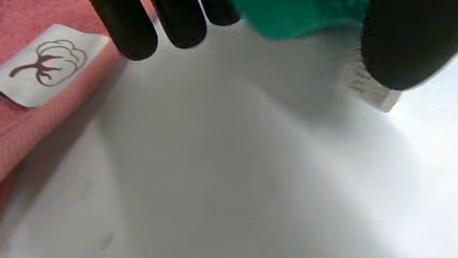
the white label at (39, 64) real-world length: 4.9 cm
